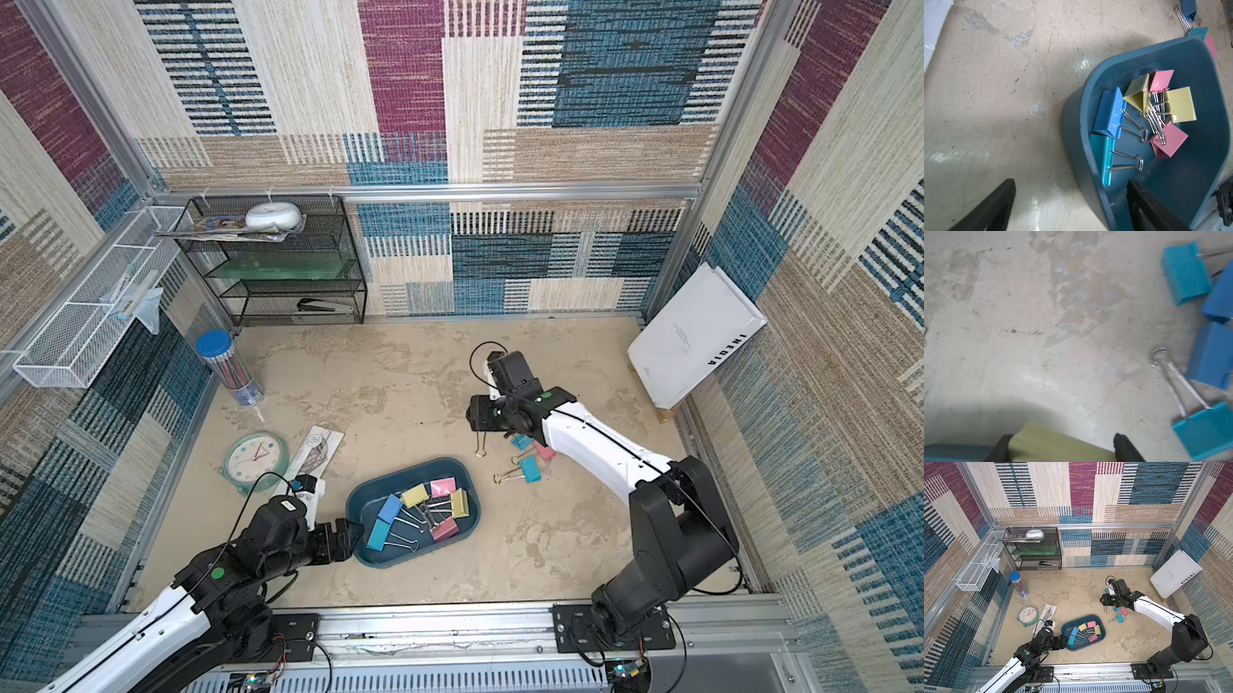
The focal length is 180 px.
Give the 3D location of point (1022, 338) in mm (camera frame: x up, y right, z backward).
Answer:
(10, -76, -243)

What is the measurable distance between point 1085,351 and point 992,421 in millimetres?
158

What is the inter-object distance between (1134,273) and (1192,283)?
0.194 feet

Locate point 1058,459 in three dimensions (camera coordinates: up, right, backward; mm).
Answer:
(-47, -9, -81)

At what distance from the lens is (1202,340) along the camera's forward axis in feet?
0.58

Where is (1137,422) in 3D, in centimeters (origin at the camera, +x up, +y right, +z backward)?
(-7.5, 6.1, -19.9)

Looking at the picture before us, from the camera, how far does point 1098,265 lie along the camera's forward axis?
22.5cm

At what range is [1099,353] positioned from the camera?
0.21 m

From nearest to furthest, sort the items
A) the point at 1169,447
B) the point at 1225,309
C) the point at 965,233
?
the point at 1225,309
the point at 1169,447
the point at 965,233

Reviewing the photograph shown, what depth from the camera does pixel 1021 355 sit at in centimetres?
24.1

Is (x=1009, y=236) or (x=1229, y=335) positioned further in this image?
(x=1009, y=236)

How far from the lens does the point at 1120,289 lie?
21.6 cm

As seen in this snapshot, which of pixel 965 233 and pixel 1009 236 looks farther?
pixel 965 233

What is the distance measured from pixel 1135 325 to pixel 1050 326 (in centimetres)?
10.2

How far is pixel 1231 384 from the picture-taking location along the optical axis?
184 millimetres

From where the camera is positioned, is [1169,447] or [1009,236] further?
[1009,236]

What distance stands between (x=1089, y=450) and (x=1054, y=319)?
167 millimetres

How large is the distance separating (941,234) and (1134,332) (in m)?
0.37

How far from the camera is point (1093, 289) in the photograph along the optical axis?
0.22 metres

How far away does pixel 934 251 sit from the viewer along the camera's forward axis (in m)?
0.31

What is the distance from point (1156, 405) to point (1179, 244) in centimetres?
16.3

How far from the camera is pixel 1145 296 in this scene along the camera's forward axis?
0.684ft

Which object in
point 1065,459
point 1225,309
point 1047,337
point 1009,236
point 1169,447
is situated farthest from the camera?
point 1009,236
